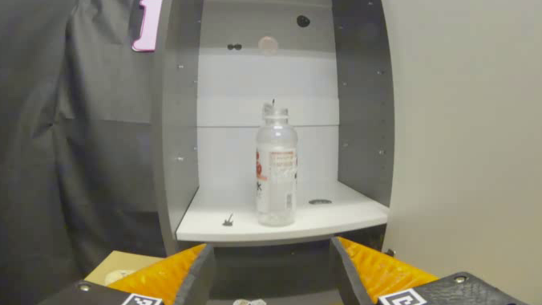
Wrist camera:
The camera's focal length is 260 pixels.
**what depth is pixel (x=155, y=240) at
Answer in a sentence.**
The distance from the camera to pixel (x=155, y=240) is 102.6 centimeters.

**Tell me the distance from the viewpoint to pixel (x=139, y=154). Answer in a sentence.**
The camera sees pixel (x=139, y=154) at a depth of 101.3 centimeters.

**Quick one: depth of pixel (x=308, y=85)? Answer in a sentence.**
The range from the camera to pixel (x=308, y=85) is 64.4 centimeters.

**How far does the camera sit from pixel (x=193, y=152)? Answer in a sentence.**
Pixel (x=193, y=152) is at a depth of 55.6 centimeters.

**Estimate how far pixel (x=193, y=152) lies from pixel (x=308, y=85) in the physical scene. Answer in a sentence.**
A string stretched from pixel (x=308, y=85) to pixel (x=193, y=152) would measure 34.8 centimeters.

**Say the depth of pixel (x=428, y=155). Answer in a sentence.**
The camera sees pixel (x=428, y=155) at a depth of 30.7 centimeters.

